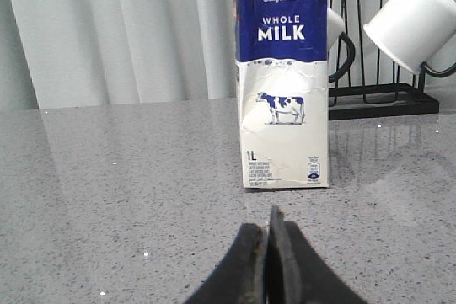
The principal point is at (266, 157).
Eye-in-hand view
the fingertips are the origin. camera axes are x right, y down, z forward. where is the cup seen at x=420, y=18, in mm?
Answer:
(177, -192, 364)
